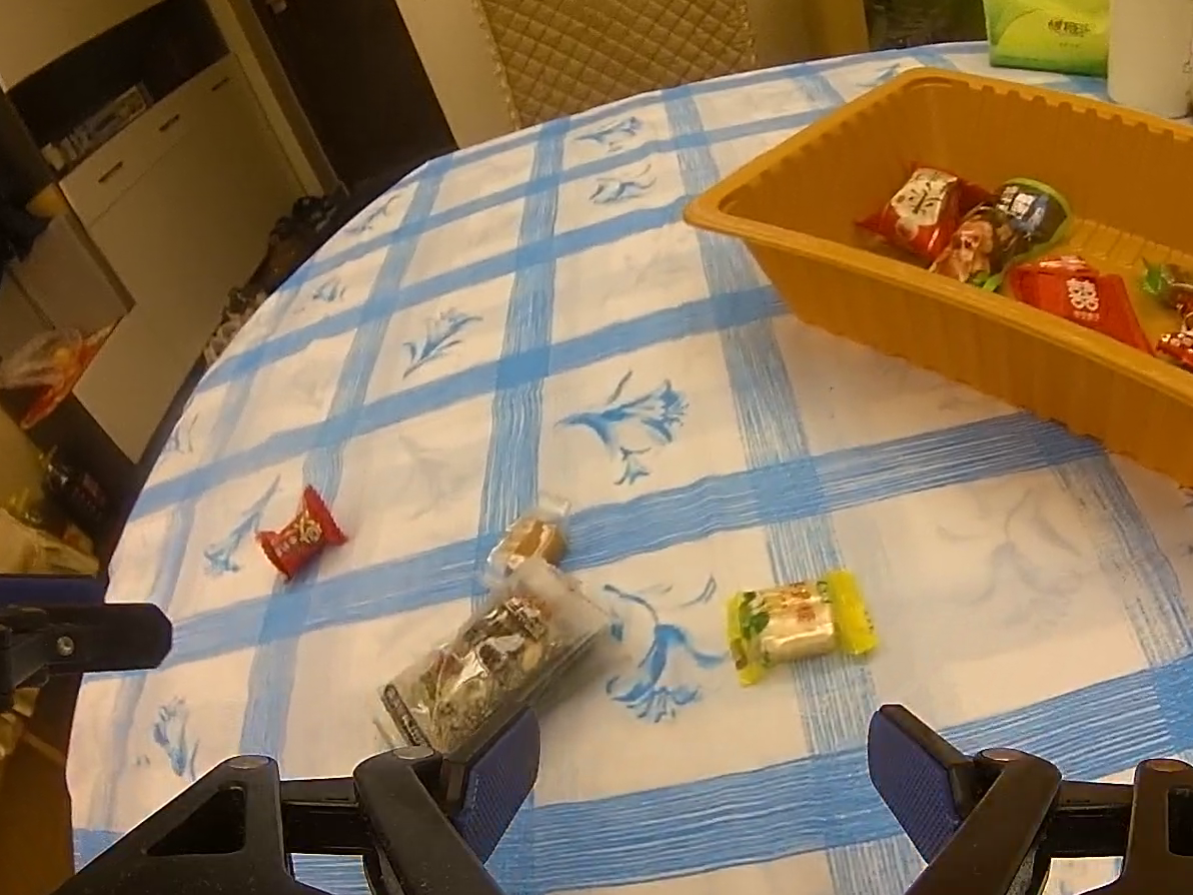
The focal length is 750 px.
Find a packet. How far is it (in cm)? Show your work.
Location: (802, 621)
Opposite edges: (729, 643), (864, 606)
Size in pixels = √((864 - 729)² + (643 - 606)²) = 140 px
True size ≈ 4.5 cm
Distance = focal length × true size / size in pixels = 750 × 4.5 / 140 = 24.1 cm
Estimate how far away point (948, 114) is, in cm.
36.3
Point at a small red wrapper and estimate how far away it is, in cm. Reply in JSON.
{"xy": [312, 530], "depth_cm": 30.7}
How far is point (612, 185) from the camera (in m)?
0.48
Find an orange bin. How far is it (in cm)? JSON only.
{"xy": [1152, 191], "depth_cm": 30.6}
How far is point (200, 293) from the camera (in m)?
2.02
